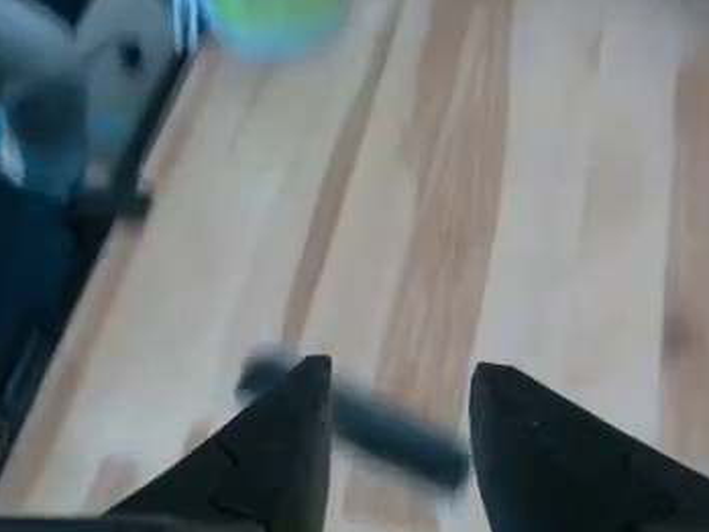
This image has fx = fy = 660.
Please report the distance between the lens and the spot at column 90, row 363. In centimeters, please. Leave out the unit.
37.0
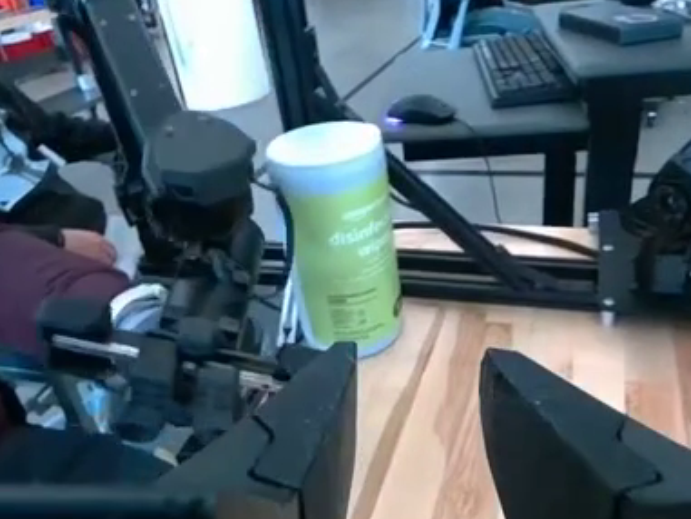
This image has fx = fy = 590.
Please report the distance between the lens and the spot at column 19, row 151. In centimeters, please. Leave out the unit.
129.5
